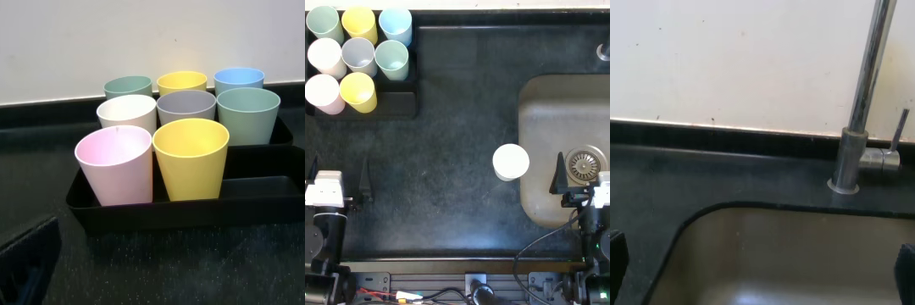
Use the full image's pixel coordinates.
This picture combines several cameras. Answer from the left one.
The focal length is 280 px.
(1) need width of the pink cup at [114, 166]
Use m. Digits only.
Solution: 0.070
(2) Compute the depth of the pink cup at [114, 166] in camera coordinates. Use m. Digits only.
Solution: 0.251
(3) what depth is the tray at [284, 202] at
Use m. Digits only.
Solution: 0.273
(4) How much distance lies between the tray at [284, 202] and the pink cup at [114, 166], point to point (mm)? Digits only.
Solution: 169
